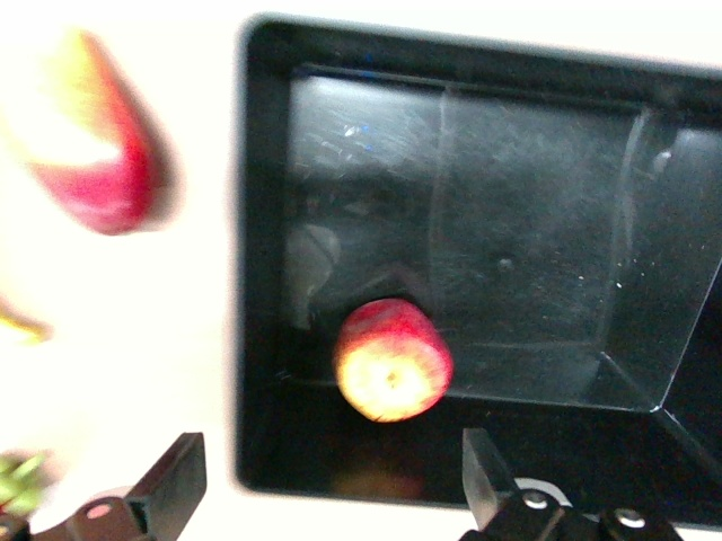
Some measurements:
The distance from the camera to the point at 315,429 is 0.294 metres.
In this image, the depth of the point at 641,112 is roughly 0.265 metres.
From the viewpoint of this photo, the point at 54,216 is 0.290 metres away.
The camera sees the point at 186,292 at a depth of 0.310 metres.
